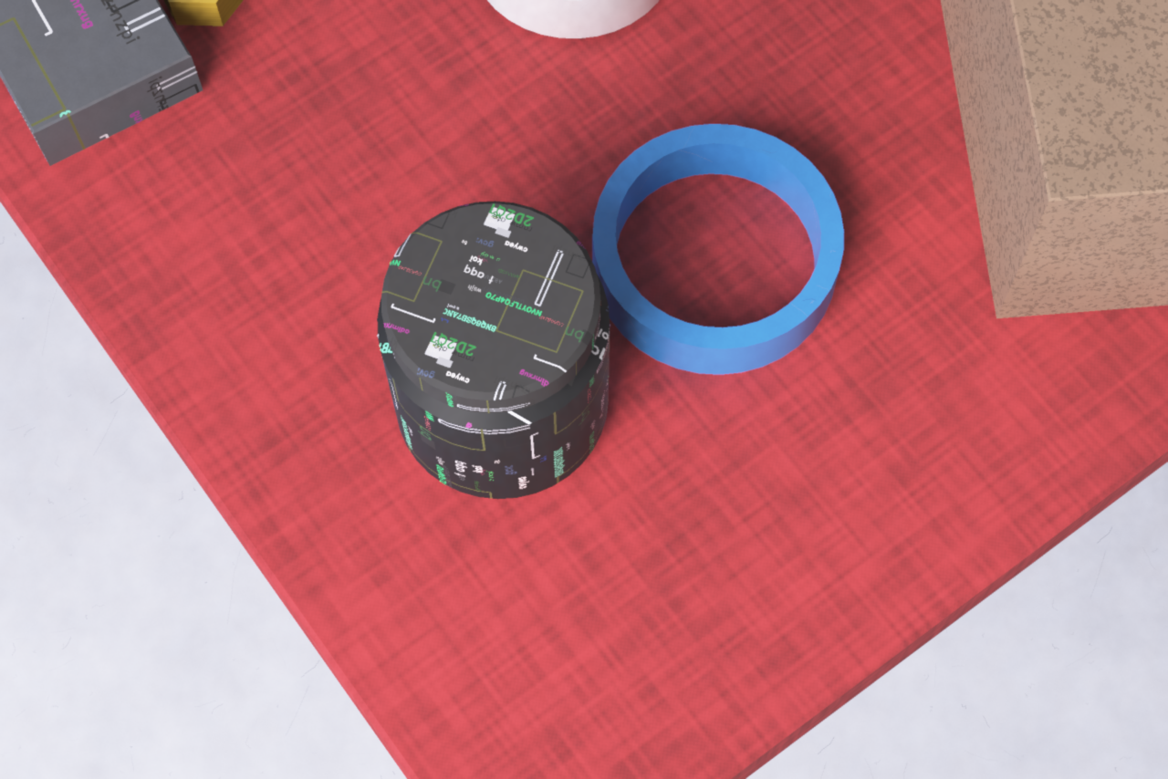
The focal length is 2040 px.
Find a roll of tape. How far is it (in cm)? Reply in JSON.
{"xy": [736, 160], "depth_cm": 77.9}
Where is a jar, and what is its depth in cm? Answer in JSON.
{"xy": [495, 348], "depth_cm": 65.9}
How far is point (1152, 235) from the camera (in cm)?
71.0
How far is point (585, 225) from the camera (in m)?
0.783
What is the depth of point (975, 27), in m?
0.762
